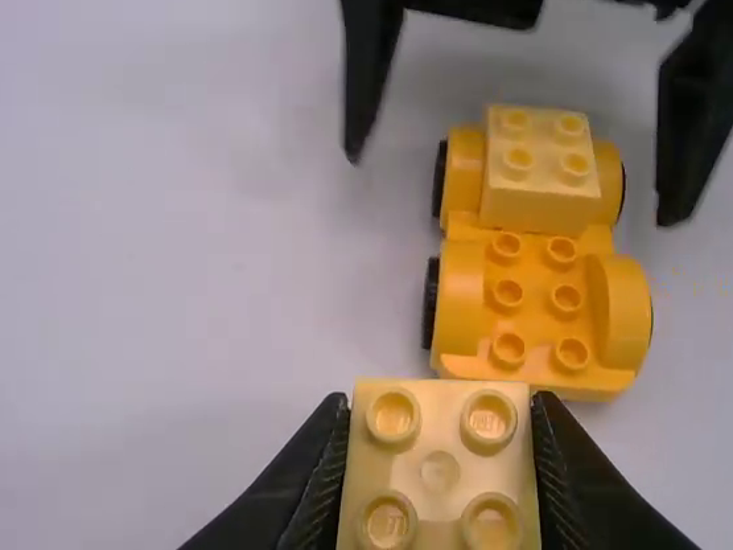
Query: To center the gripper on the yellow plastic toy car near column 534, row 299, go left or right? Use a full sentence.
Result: Aligning the TCP with the yellow plastic toy car near column 534, row 299 requires a shift to the right.
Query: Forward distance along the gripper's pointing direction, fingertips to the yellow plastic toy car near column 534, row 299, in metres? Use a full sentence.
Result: To be level with the yellow plastic toy car near column 534, row 299, the gripper must still advance 0.051 m.
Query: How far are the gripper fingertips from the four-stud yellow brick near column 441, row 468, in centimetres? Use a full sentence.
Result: Distance from the claw tips to the four-stud yellow brick near column 441, row 468 is estimated at 1.0 cm.
